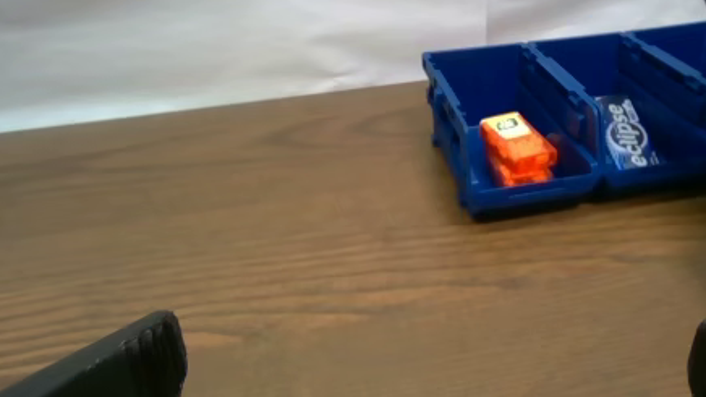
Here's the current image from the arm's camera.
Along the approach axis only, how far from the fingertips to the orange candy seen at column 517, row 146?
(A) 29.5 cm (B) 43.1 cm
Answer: (A)
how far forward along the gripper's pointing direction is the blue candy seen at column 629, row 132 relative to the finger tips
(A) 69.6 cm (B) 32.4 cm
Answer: (B)
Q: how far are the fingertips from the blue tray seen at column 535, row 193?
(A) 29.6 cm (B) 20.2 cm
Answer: (A)
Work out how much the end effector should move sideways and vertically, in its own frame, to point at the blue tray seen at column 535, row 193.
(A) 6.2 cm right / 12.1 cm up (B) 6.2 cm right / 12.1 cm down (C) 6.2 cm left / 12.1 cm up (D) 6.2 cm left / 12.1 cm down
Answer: (B)
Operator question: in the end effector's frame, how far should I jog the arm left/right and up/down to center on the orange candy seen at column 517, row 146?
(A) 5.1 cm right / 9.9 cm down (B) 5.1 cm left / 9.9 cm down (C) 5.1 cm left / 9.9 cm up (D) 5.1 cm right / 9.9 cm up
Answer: (A)
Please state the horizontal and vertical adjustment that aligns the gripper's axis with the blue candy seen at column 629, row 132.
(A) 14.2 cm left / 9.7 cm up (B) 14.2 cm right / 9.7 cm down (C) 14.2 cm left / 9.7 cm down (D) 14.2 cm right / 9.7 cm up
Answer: (B)
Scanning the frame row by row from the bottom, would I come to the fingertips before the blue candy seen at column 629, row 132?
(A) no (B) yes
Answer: (B)
